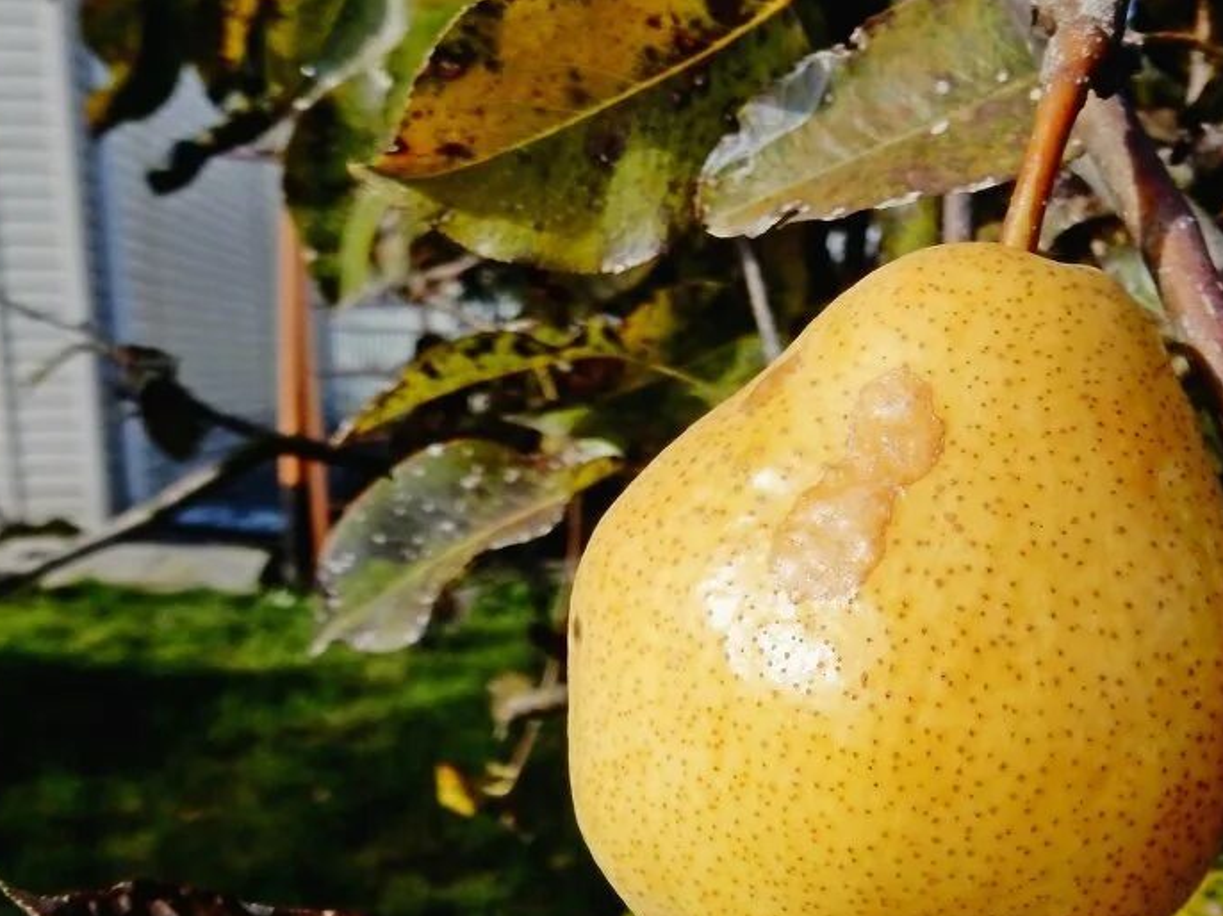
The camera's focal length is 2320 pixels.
Of the two, the thin twig at pixel (758, 300) and the yellow pear at pixel (919, 662), the one nearest the camera is the yellow pear.
